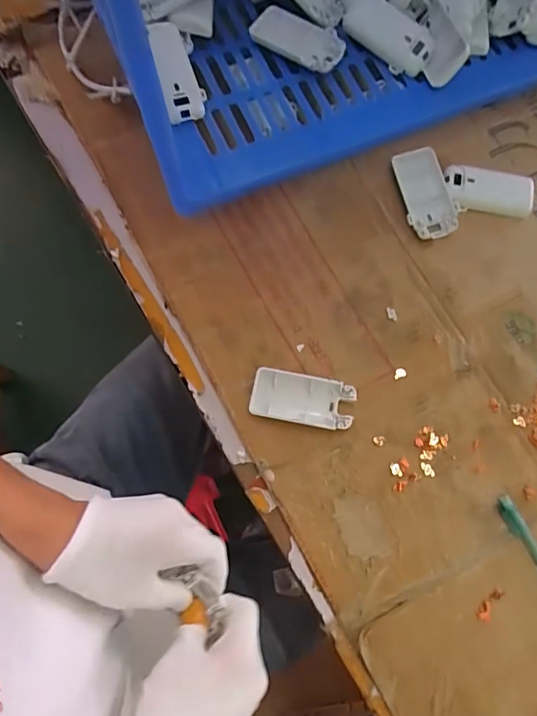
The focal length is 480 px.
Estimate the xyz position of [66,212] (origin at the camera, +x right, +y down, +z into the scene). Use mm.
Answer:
(-620, -441, 1592)

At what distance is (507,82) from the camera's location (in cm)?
52.2

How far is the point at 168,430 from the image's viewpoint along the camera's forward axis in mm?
551

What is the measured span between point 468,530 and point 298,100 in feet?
1.51

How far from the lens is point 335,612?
391 millimetres

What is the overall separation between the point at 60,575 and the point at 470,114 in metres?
0.57

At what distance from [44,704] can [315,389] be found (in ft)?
0.97

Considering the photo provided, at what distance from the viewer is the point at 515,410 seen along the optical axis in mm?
428

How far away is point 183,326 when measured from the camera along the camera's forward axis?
491 mm

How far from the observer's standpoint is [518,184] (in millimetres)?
498

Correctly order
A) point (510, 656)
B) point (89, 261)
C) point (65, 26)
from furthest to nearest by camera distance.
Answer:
point (89, 261)
point (65, 26)
point (510, 656)

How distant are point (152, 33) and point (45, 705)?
0.54m

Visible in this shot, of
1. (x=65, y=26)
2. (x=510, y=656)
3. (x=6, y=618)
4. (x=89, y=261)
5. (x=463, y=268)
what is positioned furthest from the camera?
(x=89, y=261)

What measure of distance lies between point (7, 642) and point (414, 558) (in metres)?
0.30

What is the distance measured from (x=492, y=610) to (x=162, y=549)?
11.14 inches

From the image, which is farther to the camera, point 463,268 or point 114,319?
point 114,319

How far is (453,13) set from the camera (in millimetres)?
497

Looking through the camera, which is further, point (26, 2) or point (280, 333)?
point (26, 2)

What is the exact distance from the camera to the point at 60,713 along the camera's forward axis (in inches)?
10.14

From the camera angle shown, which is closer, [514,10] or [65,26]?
[514,10]

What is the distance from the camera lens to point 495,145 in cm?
51.8

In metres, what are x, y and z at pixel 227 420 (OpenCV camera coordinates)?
(-0.037, 0.061, 0.445)

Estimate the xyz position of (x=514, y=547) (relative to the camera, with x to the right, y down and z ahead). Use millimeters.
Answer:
(218, 168, 391)
